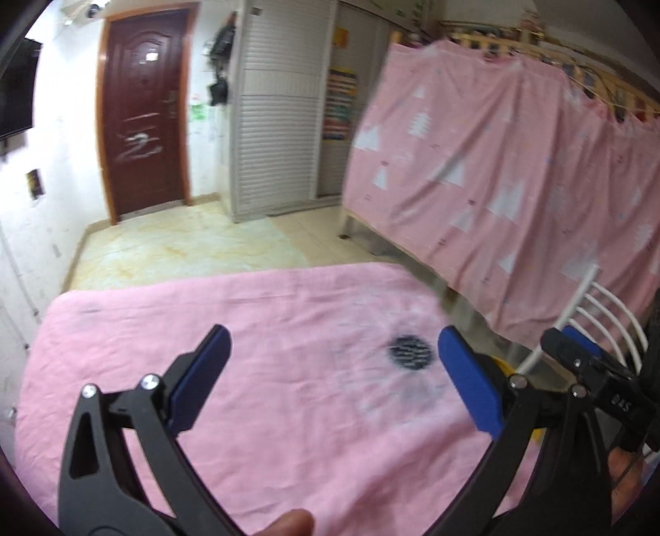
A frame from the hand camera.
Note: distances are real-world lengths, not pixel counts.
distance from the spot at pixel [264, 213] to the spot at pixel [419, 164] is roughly 1.3 m
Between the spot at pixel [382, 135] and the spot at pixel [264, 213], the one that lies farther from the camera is the spot at pixel [264, 213].
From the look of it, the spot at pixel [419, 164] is 1.3 m from the camera.
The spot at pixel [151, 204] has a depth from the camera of 2.0 m.
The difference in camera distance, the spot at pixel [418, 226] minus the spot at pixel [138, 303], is 1.1 m.
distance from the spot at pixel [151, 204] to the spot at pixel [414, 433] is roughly 2.7 m
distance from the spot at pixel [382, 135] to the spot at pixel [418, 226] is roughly 0.6 m
